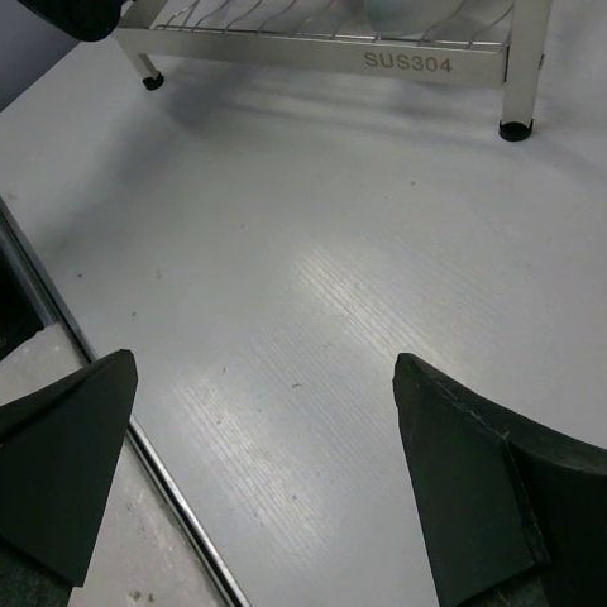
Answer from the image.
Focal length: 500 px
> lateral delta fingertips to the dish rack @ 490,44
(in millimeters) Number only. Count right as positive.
+142
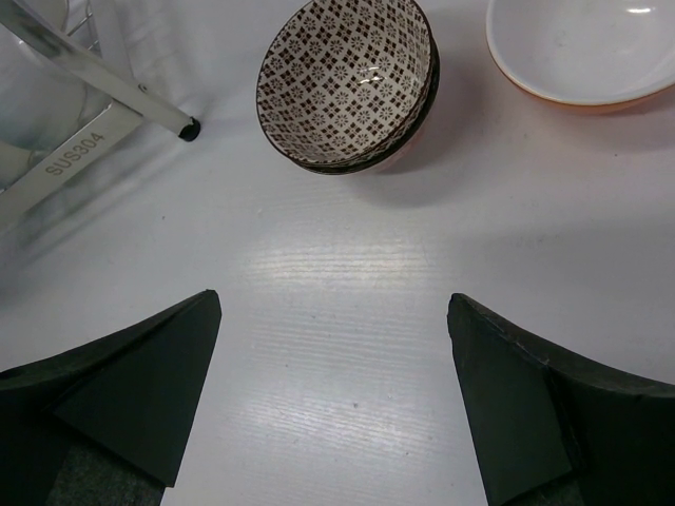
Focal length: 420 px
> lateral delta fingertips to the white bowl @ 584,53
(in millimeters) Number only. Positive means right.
+154
